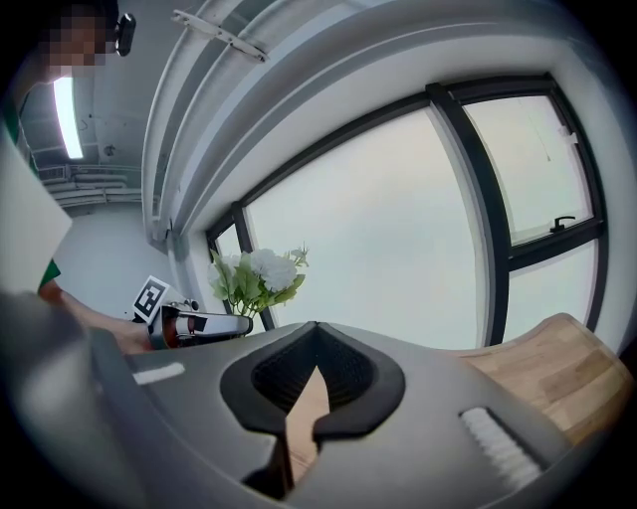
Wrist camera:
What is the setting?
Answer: It is an indoor room with white walls, exposed ceiling pipes and large black-framed windows.
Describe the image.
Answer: A fisheye view over a grey and black gripper shows a person with a blurred face holding a device with a square marker, next to white flowers and large windows.
Which is further off, the flowers at (257,273) or the spot at (269,169)?
Answer: The spot at (269,169).
Tell me the distance from the viewpoint to the spot at (350,205).
Answer: Approx. 825mm.
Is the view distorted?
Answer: Yes, by a fisheye lens.
